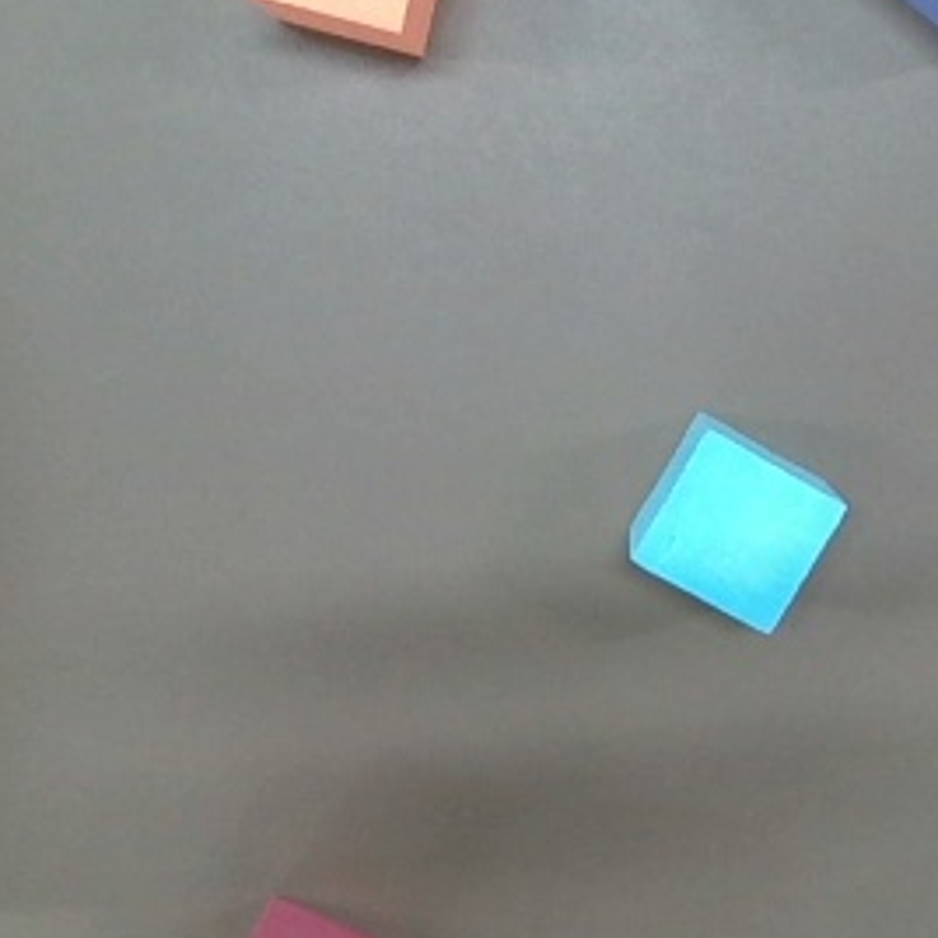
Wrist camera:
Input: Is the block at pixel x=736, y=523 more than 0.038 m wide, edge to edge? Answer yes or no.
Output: yes
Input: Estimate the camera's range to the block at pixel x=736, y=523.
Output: around 0.510 m
